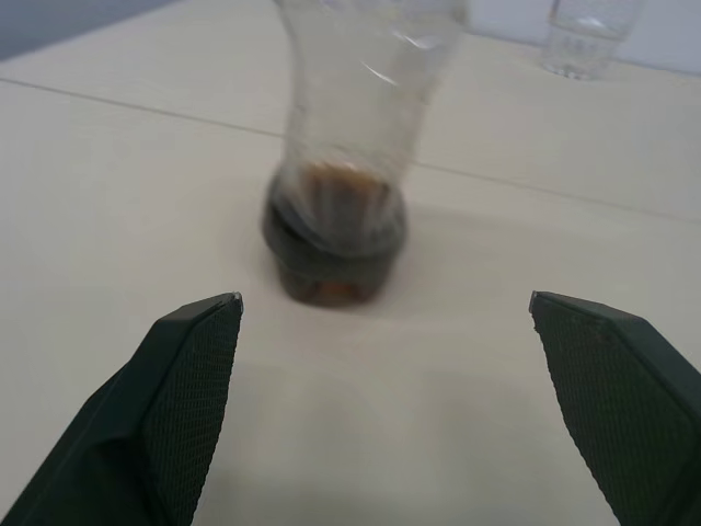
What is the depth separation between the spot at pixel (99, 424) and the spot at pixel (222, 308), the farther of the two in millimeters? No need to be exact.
31 mm
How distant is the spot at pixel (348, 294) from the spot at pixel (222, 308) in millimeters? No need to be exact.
84 mm
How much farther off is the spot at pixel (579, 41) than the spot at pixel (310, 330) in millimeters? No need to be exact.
275 mm
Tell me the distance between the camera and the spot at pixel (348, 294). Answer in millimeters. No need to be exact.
168 mm
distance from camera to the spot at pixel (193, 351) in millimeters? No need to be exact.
73 mm
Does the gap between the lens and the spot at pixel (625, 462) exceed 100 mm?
nope
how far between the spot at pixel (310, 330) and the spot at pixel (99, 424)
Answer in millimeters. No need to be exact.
96 mm
